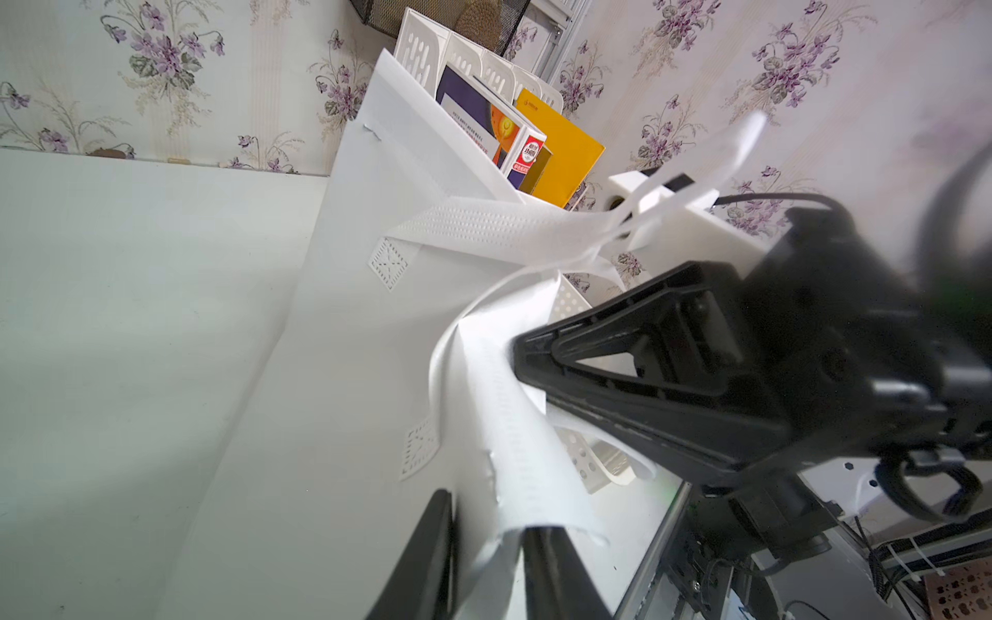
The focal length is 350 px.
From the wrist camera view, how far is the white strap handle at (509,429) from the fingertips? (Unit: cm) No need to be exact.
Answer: The gap is 2 cm.
